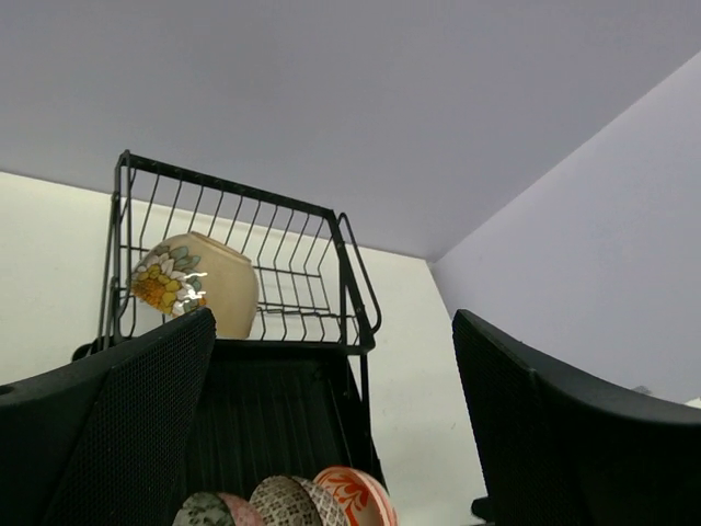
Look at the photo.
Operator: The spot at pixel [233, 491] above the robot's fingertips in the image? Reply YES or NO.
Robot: NO.
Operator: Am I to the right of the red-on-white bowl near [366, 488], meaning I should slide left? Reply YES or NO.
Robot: NO.
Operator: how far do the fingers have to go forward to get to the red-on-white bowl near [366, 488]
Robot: Approximately 1.2 centimetres.
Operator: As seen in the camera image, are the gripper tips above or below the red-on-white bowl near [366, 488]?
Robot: Above.
